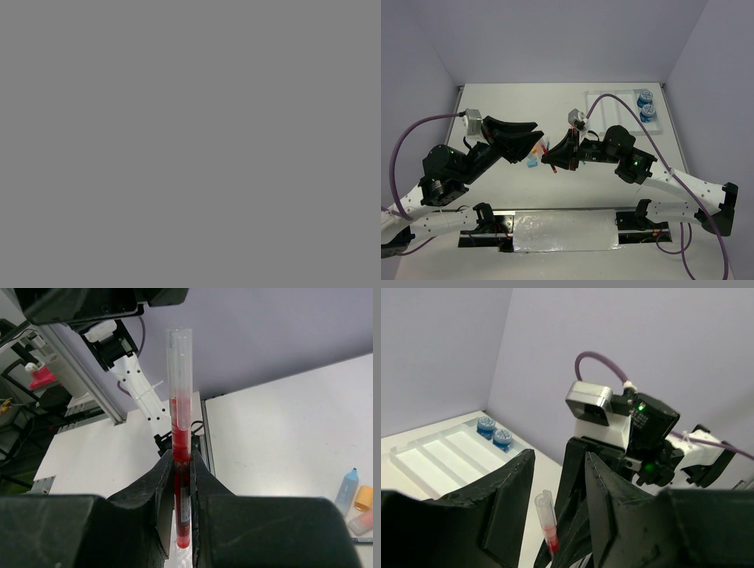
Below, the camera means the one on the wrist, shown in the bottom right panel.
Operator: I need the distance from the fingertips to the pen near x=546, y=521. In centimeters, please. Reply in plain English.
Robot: The straight-line distance between the gripper tips and the pen near x=546, y=521 is 5.4 cm.
